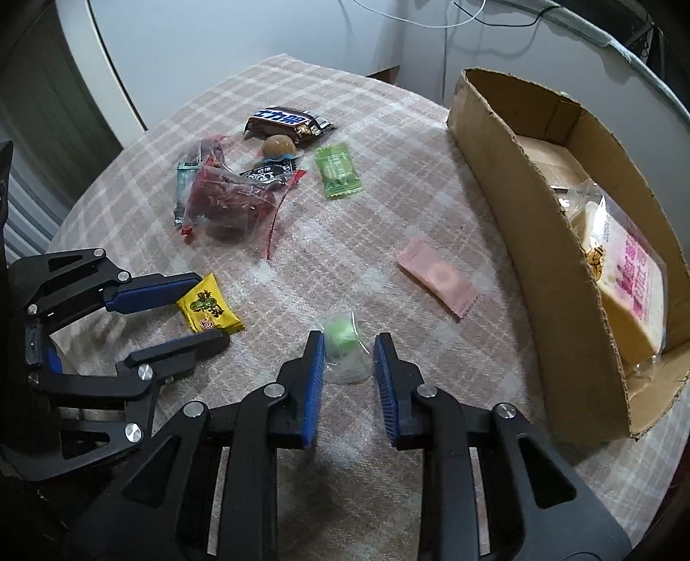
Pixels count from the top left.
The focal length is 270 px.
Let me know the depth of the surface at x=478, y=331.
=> 13 centimetres
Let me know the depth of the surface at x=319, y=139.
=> 20 centimetres
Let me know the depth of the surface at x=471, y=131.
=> 15 centimetres
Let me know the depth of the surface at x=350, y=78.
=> 25 centimetres
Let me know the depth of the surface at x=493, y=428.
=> 6 centimetres
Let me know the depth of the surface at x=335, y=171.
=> 17 centimetres
